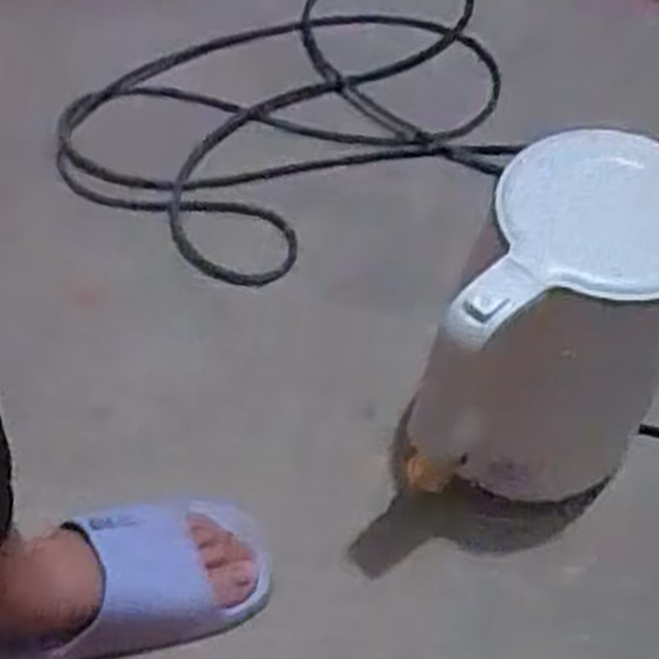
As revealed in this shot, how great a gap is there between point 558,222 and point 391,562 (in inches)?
10.61

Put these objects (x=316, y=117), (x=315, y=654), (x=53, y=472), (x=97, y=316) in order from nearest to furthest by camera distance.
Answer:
1. (x=315, y=654)
2. (x=53, y=472)
3. (x=97, y=316)
4. (x=316, y=117)

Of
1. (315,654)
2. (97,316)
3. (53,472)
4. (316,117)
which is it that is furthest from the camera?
(316,117)

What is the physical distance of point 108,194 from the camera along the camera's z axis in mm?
943

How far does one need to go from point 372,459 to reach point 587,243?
0.846 ft

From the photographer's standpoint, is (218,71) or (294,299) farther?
(218,71)

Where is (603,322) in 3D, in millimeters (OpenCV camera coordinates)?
(167, -2, 672)

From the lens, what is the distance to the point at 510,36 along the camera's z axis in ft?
3.688

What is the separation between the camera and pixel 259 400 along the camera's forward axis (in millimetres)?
834

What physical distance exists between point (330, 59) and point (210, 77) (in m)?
0.125

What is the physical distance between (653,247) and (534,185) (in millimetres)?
79

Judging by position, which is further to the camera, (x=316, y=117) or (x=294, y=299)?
(x=316, y=117)

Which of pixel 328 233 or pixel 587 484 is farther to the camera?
pixel 328 233

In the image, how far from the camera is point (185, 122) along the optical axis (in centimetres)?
106.4

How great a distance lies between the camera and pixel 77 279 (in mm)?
887

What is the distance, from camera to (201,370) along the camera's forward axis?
0.848m

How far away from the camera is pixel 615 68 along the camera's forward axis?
1.079 meters

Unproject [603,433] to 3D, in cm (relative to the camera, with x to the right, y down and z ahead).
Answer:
(18.4, 7.3, 73.2)

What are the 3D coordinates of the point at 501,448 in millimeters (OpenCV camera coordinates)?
(119, 84, 741)

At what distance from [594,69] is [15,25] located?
0.606 meters

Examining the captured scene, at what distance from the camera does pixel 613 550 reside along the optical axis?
78.4cm

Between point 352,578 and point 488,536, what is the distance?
0.352 ft

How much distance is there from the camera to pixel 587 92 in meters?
1.067
